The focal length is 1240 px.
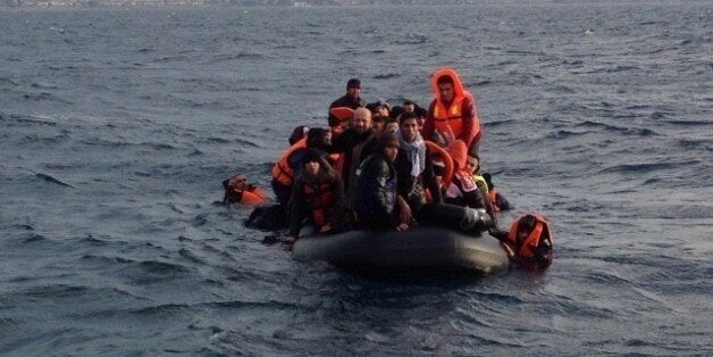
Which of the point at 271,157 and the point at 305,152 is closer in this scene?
the point at 305,152

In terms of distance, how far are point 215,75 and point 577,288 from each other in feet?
93.8

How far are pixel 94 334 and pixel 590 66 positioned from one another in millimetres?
29855

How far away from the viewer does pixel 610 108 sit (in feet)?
86.8

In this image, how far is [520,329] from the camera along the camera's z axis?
1052 cm

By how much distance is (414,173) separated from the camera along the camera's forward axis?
38.7 ft

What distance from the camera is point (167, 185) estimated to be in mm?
18297

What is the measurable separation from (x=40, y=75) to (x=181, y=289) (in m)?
28.9

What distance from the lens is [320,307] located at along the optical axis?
1123 cm

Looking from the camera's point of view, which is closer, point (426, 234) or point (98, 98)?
point (426, 234)

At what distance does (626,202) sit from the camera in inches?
619

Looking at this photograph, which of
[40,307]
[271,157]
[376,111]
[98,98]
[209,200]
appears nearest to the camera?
[40,307]

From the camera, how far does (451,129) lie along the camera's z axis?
46.3 feet

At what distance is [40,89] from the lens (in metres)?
33.9

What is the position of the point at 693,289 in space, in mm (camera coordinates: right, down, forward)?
(3178, 1045, 11703)

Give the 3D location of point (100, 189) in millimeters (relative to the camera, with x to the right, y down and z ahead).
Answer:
(-3666, 154, 17750)

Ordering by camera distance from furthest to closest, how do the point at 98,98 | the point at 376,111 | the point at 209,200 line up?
1. the point at 98,98
2. the point at 209,200
3. the point at 376,111

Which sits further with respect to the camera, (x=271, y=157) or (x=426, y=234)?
(x=271, y=157)

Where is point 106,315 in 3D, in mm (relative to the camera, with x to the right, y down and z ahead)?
(-2229, 1218, 11039)

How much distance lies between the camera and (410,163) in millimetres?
11766

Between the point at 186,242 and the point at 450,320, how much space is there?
174 inches

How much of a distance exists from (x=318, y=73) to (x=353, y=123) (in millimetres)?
27396

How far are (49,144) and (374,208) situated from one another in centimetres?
1242
